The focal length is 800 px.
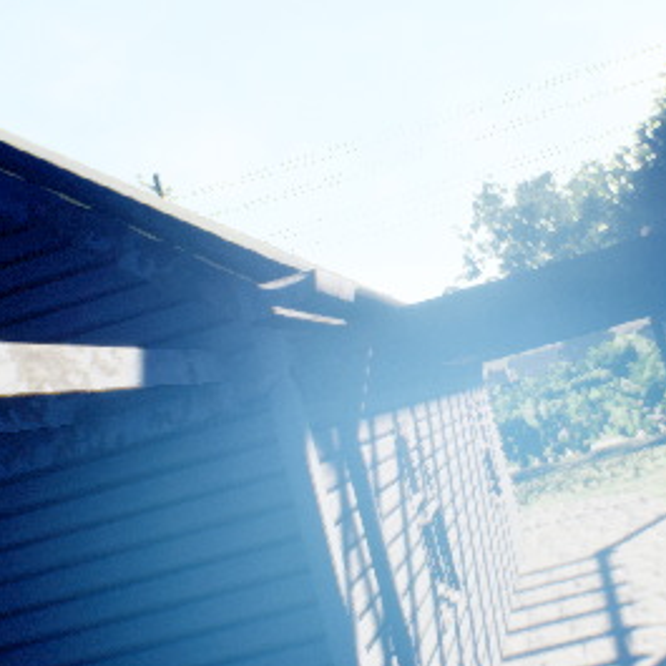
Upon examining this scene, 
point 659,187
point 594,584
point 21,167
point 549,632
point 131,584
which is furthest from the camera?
point 659,187

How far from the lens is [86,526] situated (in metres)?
4.51

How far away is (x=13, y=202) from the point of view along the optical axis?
13.9ft

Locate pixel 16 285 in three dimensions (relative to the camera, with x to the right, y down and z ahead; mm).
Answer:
(-1657, -268, 4690)

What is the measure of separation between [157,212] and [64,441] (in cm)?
139

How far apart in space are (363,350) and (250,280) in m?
1.12

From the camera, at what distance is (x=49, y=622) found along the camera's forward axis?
4.55 m

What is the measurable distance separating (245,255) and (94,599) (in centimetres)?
203

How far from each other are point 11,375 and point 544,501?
15244 millimetres

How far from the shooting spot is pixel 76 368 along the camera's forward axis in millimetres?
3051

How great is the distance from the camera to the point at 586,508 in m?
14.3

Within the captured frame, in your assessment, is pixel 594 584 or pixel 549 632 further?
pixel 594 584

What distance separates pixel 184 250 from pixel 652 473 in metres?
14.4

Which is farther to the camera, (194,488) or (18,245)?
(18,245)

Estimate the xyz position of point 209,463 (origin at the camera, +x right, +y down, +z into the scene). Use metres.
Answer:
(-0.59, 0.67, 4.34)

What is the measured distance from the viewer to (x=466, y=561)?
762cm

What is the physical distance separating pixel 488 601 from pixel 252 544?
15.6ft

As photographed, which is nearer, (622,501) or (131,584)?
(131,584)

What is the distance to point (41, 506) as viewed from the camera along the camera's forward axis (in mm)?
4592

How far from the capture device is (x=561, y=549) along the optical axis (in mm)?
11791

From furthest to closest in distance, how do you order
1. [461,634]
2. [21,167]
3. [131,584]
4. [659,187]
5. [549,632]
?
[659,187] → [549,632] → [461,634] → [131,584] → [21,167]

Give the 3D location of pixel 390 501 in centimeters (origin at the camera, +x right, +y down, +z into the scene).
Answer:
(44, 115, 556)

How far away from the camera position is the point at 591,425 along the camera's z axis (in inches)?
834
